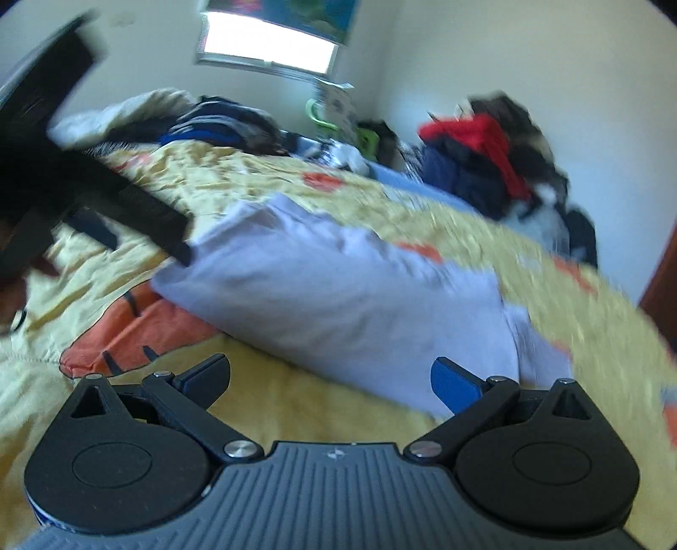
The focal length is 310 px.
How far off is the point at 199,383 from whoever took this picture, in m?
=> 0.098
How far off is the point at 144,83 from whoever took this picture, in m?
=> 1.423
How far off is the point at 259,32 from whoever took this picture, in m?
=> 1.673
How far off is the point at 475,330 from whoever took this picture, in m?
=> 0.257
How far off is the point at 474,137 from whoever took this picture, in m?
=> 1.327
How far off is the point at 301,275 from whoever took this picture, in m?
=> 0.285
